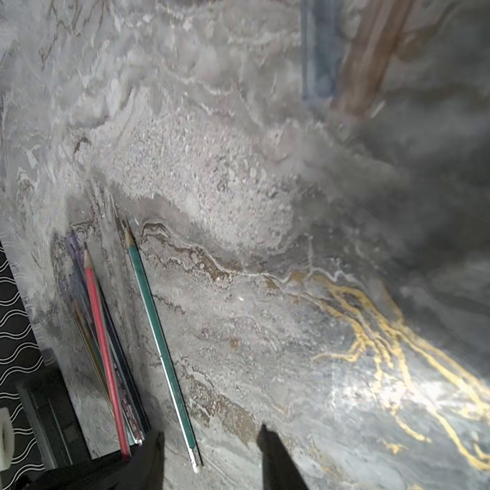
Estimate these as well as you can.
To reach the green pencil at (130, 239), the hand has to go left.
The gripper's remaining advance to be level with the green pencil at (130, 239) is 5.8 inches.
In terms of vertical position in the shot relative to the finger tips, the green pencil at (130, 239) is further up.
